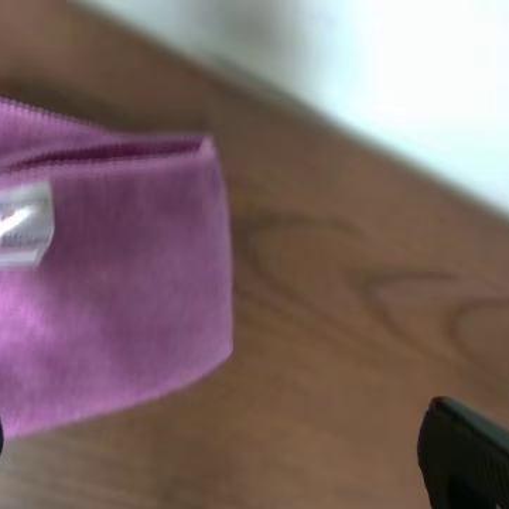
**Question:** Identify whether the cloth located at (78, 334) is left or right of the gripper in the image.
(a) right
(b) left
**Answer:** b

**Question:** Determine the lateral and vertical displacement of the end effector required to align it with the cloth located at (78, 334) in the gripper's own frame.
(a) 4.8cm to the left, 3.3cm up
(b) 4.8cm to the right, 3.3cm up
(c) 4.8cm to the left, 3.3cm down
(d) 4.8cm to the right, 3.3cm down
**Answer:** c

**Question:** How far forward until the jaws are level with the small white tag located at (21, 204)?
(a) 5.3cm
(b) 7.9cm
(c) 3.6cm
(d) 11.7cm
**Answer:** b

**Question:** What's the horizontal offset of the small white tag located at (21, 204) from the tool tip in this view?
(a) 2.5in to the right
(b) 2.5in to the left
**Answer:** b

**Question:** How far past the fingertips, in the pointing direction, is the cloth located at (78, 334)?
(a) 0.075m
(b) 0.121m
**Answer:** a

